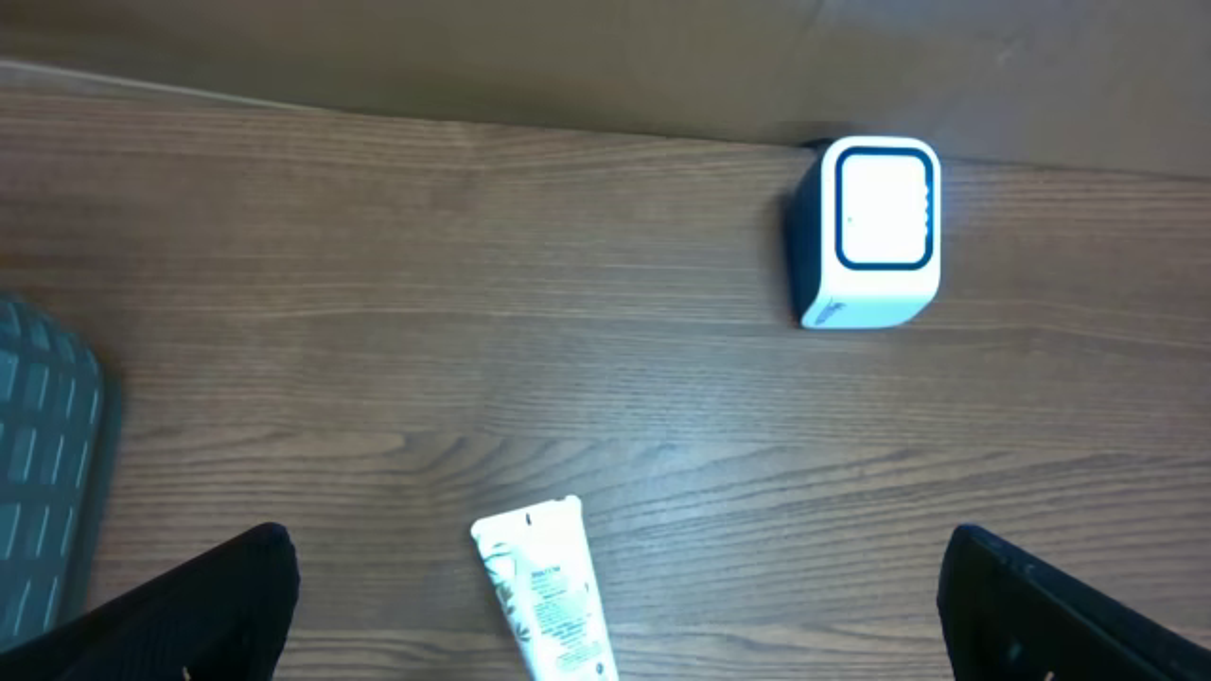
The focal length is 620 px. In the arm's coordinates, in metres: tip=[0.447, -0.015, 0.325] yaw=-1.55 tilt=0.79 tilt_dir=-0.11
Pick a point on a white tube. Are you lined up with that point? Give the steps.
White tube: pixel (532, 541)
Where the gripper would land if it went straight down: (545, 552)
Offset right in the image ≈ -0.008 m
Offset up in the image ≈ 0.006 m
Image right, in the arm's axes = (cos(yaw), sin(yaw)) = (cos(-1.55), sin(-1.55)) = (0.021, -1.000)
Image up, in the arm's axes = (-sin(yaw), cos(yaw)) = (1.000, 0.021)
Move = offset right × image right + offset up × image up = -0.008 × (0.021, -1.000) + 0.006 × (1.000, 0.021) = (0.006, 0.008) m
New position = tip + move = (0.447, -0.015) + (0.006, 0.008) = (0.453, -0.007) m
Distance to move = √(0.006² + 0.008²) = 0.010 m
Lined up (within 0.02 m)? 0.010 < 0.02, so yes
